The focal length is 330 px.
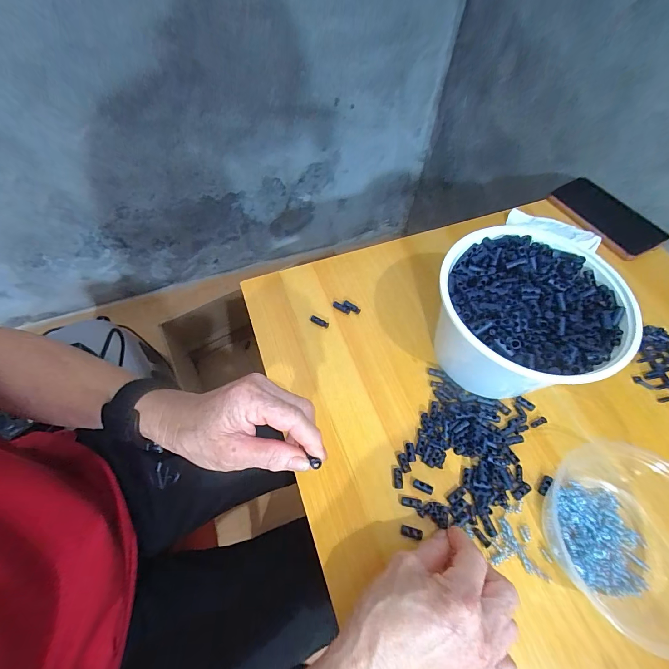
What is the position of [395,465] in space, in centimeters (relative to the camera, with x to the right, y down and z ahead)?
(6.1, 13.0, 32.4)

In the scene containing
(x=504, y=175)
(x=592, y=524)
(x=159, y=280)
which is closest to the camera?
(x=592, y=524)

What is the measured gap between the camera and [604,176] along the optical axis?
0.510m

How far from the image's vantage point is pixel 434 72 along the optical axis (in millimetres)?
811

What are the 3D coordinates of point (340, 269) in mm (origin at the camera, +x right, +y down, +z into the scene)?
(8, -90, 456)

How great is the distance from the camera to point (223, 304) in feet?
2.685

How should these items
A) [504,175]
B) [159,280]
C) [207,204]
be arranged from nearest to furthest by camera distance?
[504,175]
[207,204]
[159,280]

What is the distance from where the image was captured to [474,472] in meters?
0.316

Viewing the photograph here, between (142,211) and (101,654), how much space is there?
858mm

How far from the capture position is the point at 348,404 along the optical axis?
1.178 ft

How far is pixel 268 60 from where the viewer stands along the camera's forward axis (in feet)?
2.340

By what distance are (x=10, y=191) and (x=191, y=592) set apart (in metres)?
0.857

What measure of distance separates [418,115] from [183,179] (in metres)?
0.630

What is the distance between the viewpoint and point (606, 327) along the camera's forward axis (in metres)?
0.287

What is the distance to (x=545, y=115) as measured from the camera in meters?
0.607

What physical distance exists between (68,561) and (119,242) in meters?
0.835

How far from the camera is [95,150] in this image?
2.287 feet

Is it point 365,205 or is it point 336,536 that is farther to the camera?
point 365,205

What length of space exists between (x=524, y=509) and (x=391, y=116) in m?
0.919

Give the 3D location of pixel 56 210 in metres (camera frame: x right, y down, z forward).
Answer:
(-0.646, -0.288, 0.756)

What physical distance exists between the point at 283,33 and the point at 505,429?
2.798 feet

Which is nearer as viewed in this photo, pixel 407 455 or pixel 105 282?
pixel 407 455

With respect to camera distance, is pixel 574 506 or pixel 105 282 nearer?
pixel 574 506
